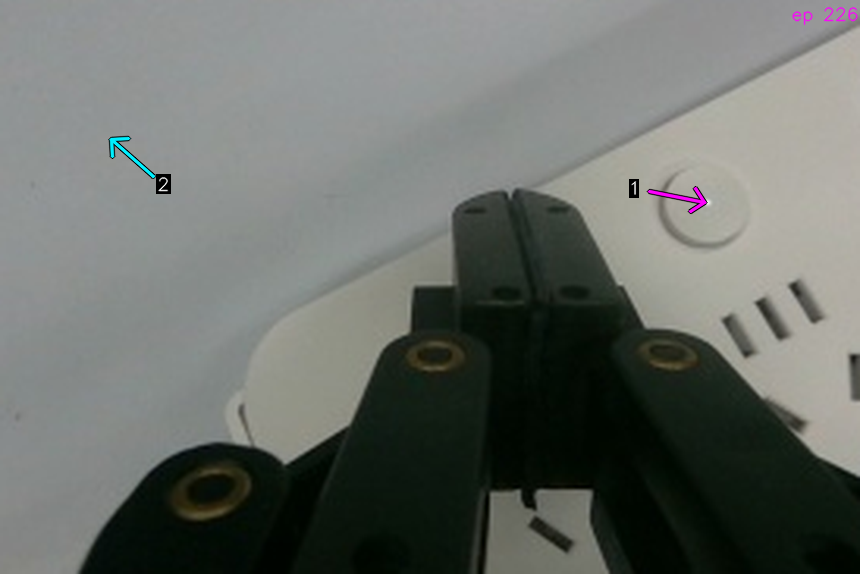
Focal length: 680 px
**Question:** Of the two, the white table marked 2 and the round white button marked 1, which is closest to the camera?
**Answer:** Pretty sure it's the round white button.

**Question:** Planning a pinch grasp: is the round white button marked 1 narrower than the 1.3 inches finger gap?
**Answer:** Yes

